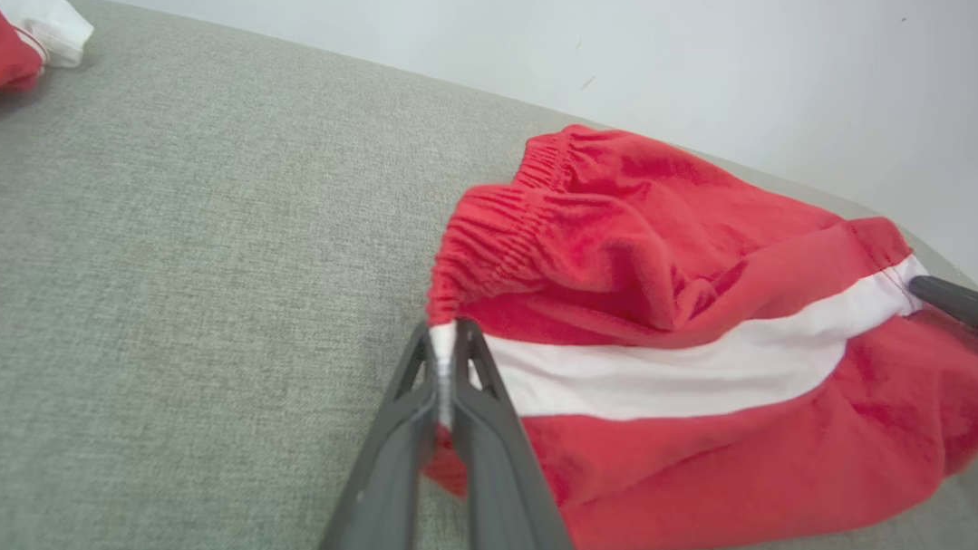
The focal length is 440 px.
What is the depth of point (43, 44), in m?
0.189
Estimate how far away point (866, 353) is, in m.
0.193
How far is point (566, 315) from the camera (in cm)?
15.1
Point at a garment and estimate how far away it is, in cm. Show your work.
Location: (753, 399)
Edge pixels: (577, 126), (844, 529)
Apparent size = sqrt((844 - 577)**2 + (529 - 126)**2) = 483 px
Real size ~ 19.1 cm
Depth = focal length * real size / apparent size = 440 * 19.1 / 483 = 17.4 cm
